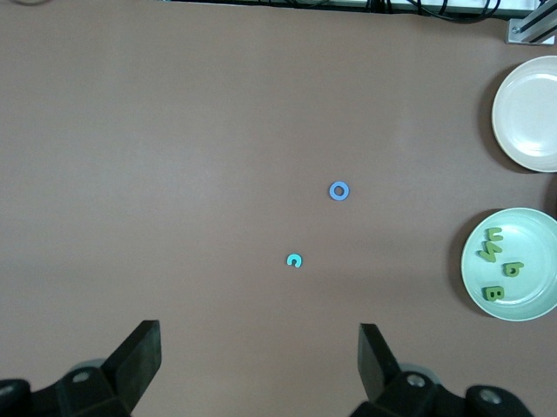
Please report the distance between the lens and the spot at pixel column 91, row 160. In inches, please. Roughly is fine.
23 inches.
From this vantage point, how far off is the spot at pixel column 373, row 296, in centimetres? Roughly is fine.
60 centimetres.
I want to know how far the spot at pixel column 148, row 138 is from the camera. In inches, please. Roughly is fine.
23 inches.
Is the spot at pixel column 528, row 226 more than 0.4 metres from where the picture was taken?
Yes.
